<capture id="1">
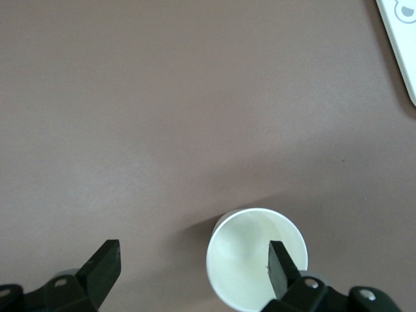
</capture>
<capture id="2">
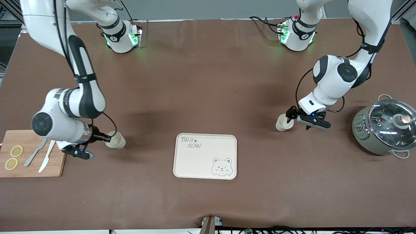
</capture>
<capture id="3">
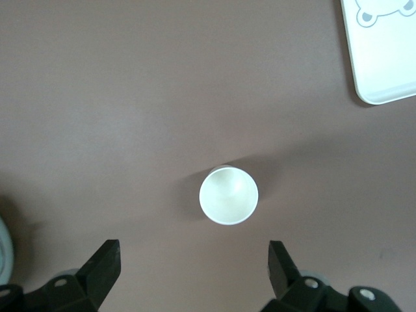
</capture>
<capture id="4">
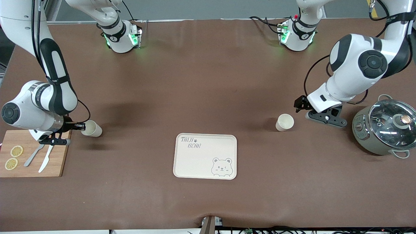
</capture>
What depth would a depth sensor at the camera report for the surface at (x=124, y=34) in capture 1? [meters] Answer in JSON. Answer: {"estimate_m": 0.282}
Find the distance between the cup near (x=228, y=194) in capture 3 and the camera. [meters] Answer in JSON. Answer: {"estimate_m": 0.406}
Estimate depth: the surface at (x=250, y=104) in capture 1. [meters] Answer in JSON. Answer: {"estimate_m": 0.282}
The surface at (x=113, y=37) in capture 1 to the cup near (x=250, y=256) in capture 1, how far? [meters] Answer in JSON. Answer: {"estimate_m": 0.282}
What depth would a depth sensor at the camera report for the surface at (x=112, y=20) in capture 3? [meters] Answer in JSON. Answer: {"estimate_m": 0.372}
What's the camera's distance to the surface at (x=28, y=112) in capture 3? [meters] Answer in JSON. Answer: {"estimate_m": 0.390}
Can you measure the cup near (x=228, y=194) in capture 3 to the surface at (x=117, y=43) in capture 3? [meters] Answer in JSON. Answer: {"estimate_m": 0.288}
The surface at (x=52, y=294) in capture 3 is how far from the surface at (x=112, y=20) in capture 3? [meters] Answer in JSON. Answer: {"estimate_m": 0.387}
